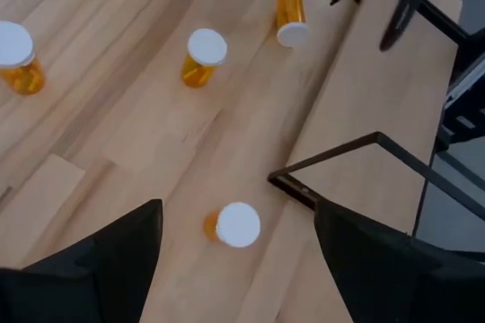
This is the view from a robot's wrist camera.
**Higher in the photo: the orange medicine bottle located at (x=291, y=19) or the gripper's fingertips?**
the orange medicine bottle located at (x=291, y=19)

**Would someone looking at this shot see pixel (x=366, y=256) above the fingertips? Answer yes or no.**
no

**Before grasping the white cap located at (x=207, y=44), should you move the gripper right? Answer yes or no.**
no

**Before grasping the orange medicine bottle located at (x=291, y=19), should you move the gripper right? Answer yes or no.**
yes

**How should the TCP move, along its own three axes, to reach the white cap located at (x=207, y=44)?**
left: 2.1 cm, up: 7.1 cm and forward: 26.4 cm

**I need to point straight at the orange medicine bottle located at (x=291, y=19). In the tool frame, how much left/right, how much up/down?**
right: 9.8 cm and up: 11.1 cm

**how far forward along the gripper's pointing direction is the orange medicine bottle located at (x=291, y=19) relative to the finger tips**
37.4 cm

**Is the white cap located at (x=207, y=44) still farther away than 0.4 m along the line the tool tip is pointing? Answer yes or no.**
no

